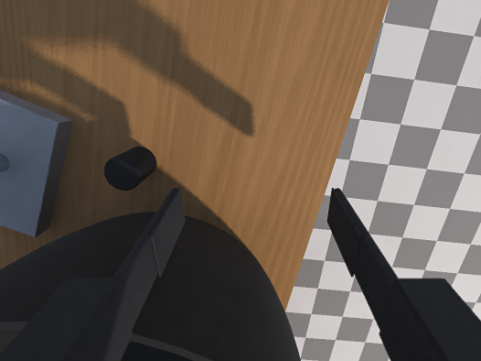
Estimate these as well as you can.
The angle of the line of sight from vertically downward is 20 degrees.
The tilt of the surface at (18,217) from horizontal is 0 degrees.
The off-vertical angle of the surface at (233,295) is 4 degrees.
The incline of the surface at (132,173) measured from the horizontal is 0 degrees.
